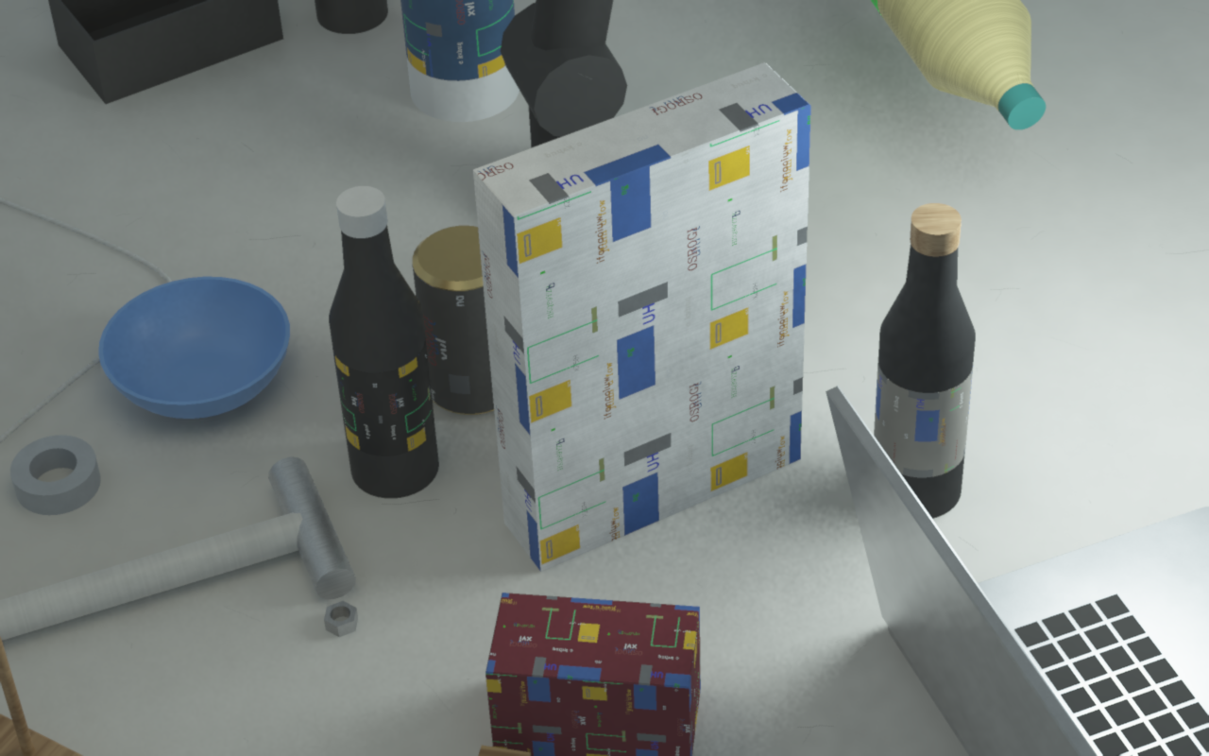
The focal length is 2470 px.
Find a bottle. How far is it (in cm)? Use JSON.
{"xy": [928, 365], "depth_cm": 153.1}
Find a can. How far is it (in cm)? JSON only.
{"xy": [454, 319], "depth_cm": 164.7}
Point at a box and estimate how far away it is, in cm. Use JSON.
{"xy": [646, 310], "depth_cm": 150.2}
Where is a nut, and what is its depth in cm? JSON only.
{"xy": [337, 612], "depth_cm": 157.7}
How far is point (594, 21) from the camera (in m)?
1.732
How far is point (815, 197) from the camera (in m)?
1.874
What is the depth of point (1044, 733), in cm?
125.6
